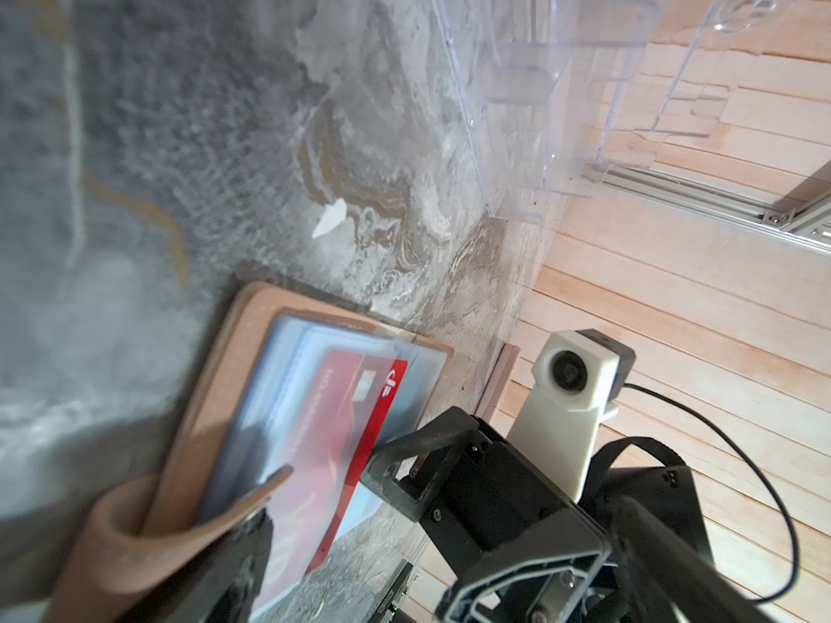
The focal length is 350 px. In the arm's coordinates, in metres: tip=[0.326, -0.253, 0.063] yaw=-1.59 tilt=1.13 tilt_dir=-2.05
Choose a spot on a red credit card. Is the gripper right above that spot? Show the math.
Red credit card: at (349, 425)
Where the gripper would land: (313, 449)
Offset right in the image: about 0.013 m
Offset up in the image: about -0.010 m (measured in the arm's xy plane; from this camera angle, the point appears above the landing spot)
Image right, in the arm's axes = (cos(yaw), sin(yaw)) = (cos(-1.59), sin(-1.59)) = (-0.019, -1.000)
Image up, in the arm's axes = (-sin(yaw), cos(yaw)) = (1.000, -0.019)
Move = offset right * image right + offset up * image up = 0.013 * (-0.019, -1.000) + (-0.010) * (1.000, -0.019) = (-0.010, -0.013) m
New position = tip + move = (0.326, -0.253) + (-0.010, -0.013) = (0.316, -0.266) m
Length of the move = sqrt((-0.010)^2 + (-0.013)^2) = 0.016 m
Lined up (within 0.02 m)? 0.016 < 0.02, so yes
